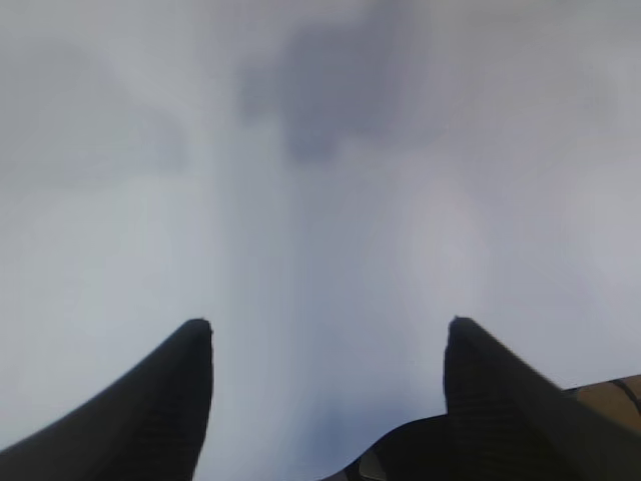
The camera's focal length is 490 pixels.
How much distance separates the camera from point (46, 366)?
I'd estimate 24.1 centimetres.

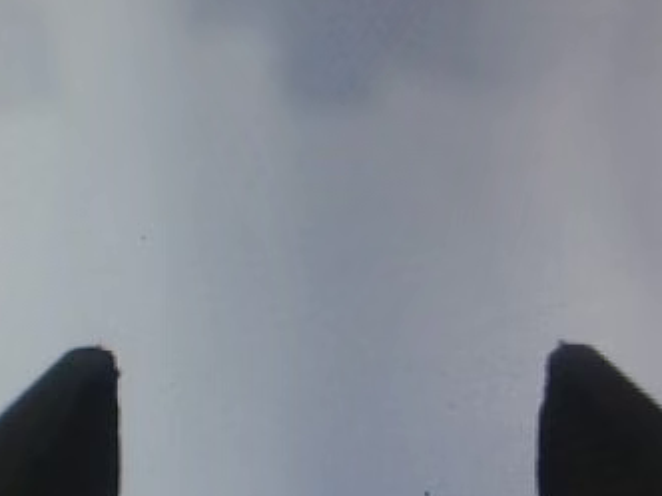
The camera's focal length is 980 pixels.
How much distance separates the camera from point (449, 52)?
I'd estimate 25.3 centimetres.

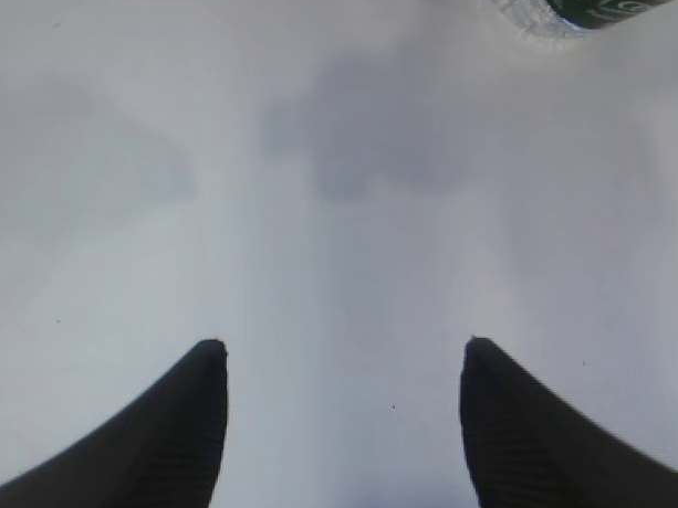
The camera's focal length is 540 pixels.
How much distance separates the camera from point (103, 498)?
I'd estimate 6.5 centimetres.

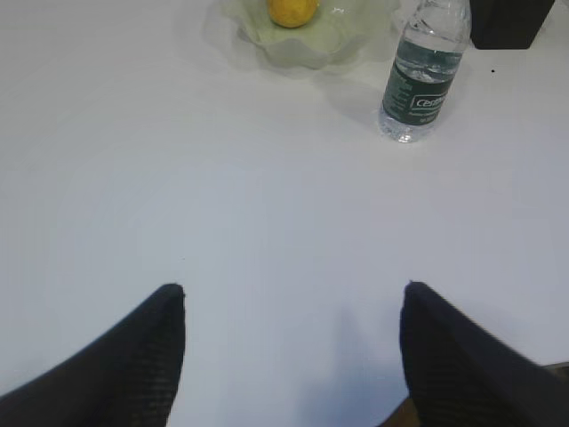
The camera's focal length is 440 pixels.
How much distance separates the camera from point (74, 50)?
I'd estimate 53.3 centimetres.

